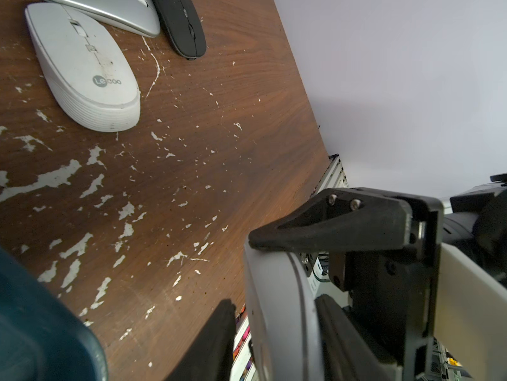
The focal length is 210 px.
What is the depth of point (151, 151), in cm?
21.9
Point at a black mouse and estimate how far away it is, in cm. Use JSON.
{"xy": [178, 13], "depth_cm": 25.2}
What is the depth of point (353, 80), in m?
0.578
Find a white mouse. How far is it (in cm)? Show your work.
Position in the image: (89, 77)
Endpoints: (47, 82), (118, 47)
Apparent size = sqrt((118 - 47)^2 + (82 - 47)^2) = 79 px
Actual size: about 6.1 cm
Depth = focal length * actual size / apparent size = 210 * 6.1 / 79 = 16.2 cm
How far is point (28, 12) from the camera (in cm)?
15.1
